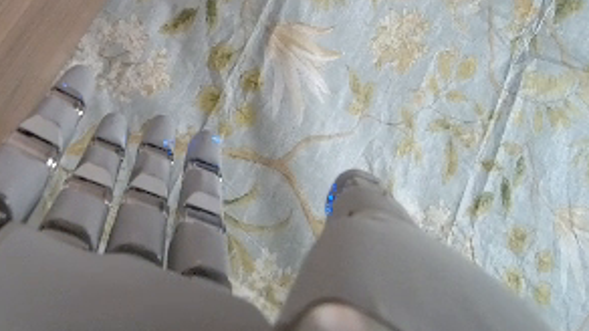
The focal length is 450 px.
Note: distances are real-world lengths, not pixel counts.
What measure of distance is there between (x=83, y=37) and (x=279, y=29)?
0.754 ft

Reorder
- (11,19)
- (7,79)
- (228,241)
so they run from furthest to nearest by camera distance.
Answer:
(228,241), (7,79), (11,19)

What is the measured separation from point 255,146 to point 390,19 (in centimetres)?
23.8

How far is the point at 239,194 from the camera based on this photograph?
517mm

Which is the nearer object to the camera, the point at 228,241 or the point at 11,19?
the point at 11,19

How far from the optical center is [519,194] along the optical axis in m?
0.674

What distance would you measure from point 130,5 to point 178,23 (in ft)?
0.198

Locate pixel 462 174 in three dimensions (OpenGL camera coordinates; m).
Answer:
(0.199, -0.009, -0.644)

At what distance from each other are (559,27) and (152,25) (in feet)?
1.845

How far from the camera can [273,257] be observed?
0.525m

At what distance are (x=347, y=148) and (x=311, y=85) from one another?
3.21 inches

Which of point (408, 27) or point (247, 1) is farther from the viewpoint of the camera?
point (408, 27)

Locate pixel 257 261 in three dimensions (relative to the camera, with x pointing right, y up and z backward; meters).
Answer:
(-0.047, -0.100, -0.519)

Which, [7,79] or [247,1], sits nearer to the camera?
[7,79]

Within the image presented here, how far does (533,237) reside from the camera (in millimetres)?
676

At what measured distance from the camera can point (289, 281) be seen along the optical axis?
0.529 m

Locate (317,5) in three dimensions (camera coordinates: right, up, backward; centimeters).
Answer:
(2.2, 18.0, -56.3)

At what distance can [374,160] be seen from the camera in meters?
0.587

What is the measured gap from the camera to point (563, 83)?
719 mm

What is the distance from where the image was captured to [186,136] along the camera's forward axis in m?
0.498

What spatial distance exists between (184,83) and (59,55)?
144 millimetres

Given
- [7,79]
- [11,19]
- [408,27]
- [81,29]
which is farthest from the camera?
[408,27]

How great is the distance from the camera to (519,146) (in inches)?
26.83
